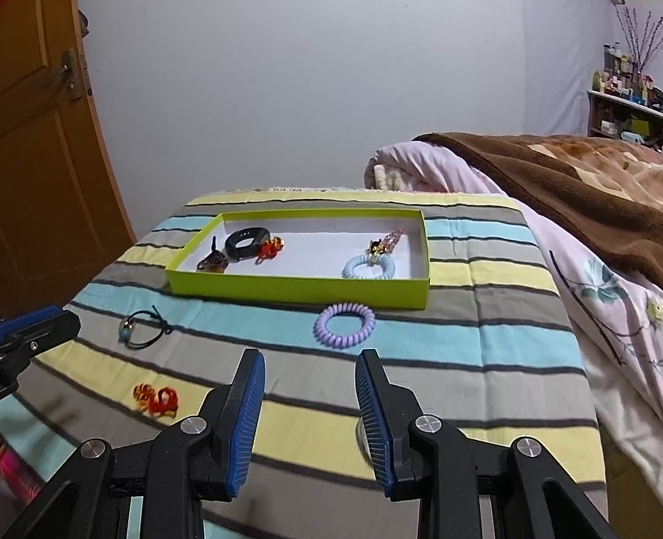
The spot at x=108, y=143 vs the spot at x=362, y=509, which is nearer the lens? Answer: the spot at x=362, y=509
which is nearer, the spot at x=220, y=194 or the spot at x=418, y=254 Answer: the spot at x=418, y=254
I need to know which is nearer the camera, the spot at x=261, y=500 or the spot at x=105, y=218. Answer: the spot at x=261, y=500
